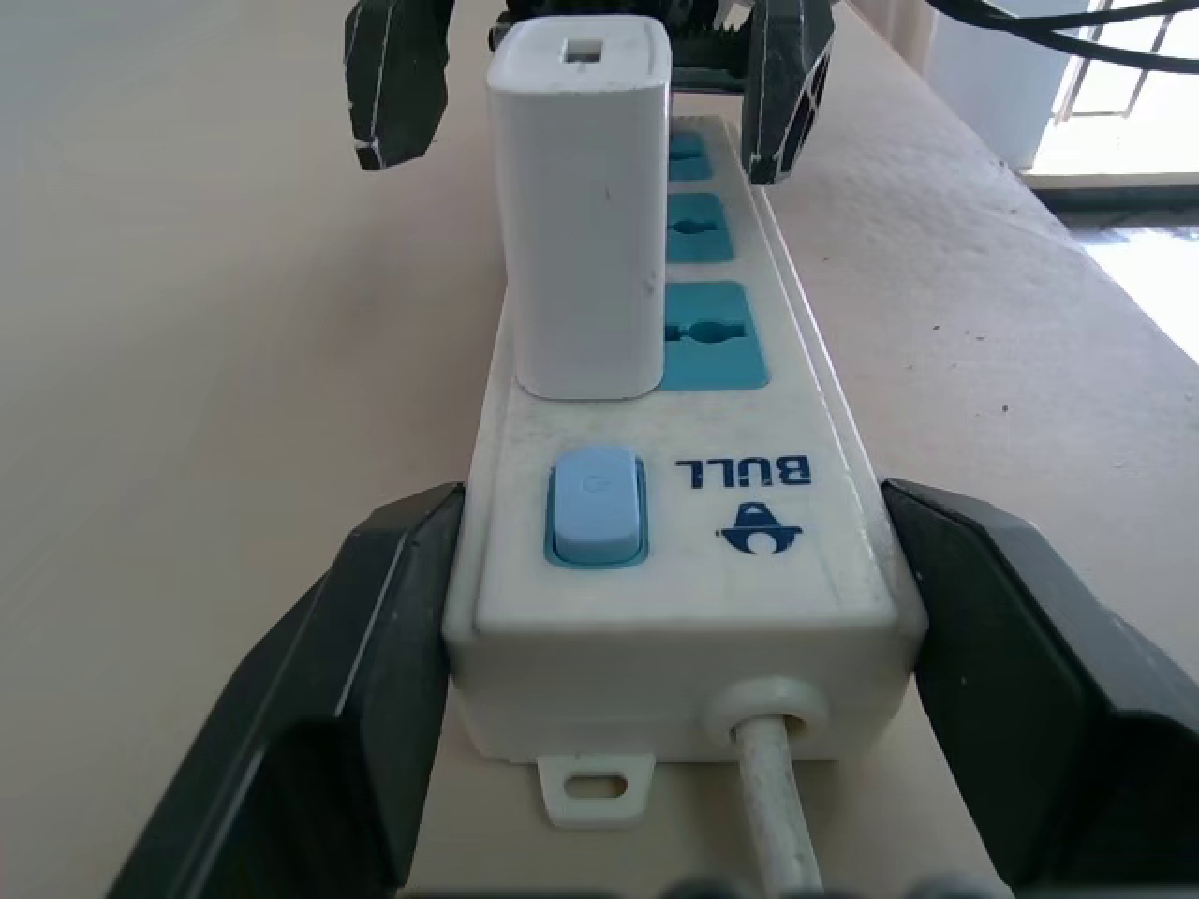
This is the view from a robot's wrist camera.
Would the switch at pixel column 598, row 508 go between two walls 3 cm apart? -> yep
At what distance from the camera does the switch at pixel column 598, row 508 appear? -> About 9.4 cm.
